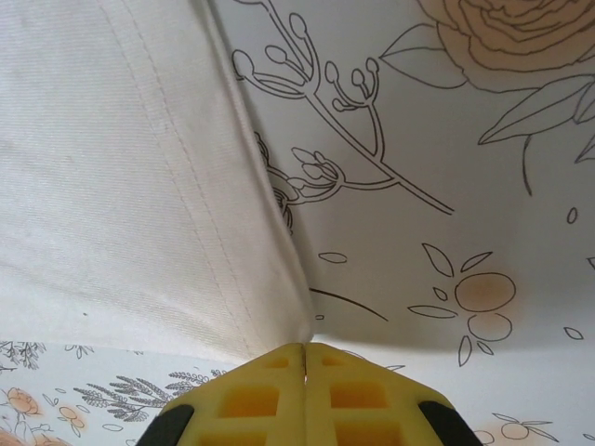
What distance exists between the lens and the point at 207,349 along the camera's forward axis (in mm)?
113

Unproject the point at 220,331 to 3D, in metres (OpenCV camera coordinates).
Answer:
(-0.023, 0.032, 0.106)

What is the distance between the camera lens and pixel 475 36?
0.204 ft

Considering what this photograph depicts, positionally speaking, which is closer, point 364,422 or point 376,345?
point 364,422

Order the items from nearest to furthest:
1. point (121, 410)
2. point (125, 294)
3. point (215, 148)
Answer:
point (215, 148)
point (125, 294)
point (121, 410)

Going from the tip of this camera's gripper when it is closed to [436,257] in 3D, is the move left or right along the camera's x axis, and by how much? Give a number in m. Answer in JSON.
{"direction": "right", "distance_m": 0.030}

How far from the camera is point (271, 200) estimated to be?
86mm

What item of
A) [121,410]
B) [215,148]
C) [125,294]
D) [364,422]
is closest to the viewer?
[364,422]

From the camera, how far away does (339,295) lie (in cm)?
9.3

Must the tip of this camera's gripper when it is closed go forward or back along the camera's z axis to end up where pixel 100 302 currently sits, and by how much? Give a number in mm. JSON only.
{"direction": "forward", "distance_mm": 23}

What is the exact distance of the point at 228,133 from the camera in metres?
0.081

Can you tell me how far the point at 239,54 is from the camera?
0.242 ft

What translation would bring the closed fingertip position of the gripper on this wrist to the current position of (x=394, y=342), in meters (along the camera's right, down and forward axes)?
(0.024, -0.004, 0.002)

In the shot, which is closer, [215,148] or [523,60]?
[523,60]

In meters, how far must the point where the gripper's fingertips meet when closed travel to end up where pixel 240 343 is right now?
0.023

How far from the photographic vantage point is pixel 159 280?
104mm

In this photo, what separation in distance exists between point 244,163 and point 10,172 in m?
0.072

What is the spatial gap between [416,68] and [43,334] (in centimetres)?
15.4

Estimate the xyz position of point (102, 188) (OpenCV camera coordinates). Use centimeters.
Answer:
(-5.2, -0.9, 9.5)

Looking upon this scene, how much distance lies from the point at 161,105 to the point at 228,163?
2.0cm

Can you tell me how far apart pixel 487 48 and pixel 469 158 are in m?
0.020

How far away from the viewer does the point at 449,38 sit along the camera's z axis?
0.063m

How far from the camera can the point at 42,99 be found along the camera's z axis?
89 millimetres

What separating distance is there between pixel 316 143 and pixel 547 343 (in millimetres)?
71

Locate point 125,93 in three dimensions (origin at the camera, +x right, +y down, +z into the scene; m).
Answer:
(-0.041, -0.030, 0.083)

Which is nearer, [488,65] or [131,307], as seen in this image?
[488,65]

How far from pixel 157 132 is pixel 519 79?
0.247 feet
